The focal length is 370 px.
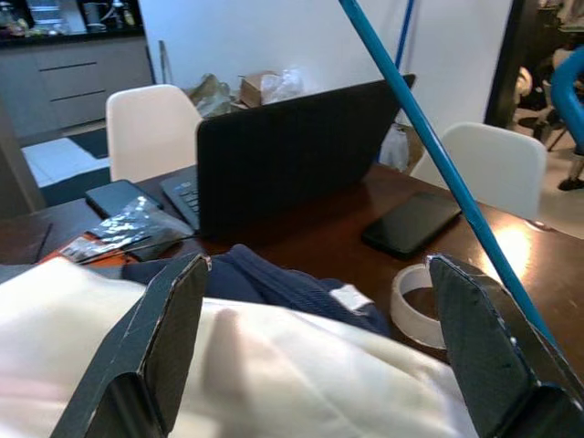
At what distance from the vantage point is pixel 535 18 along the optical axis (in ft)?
3.559

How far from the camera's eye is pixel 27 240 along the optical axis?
47.0 centimetres

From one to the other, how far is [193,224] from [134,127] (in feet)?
2.180

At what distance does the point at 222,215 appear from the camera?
0.446 m

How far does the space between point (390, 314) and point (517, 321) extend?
28.3 centimetres

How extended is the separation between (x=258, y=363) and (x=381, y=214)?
429 millimetres

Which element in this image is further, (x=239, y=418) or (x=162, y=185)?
(x=162, y=185)

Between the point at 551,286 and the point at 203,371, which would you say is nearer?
the point at 203,371

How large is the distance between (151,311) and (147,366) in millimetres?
12

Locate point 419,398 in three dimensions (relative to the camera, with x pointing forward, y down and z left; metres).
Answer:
(0.108, 0.053, -0.037)

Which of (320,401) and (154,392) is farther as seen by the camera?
(320,401)

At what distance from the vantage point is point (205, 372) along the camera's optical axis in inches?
4.25

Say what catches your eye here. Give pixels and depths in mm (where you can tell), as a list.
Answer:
- tape roll [416, 292]: 376 mm
- phone [411, 224]

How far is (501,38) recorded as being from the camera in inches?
41.98

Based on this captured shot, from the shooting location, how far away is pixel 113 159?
0.978 meters

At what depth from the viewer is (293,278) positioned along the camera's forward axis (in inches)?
7.34

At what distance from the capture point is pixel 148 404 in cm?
7.0

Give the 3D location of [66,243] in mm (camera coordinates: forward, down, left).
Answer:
(456, 30, 281)
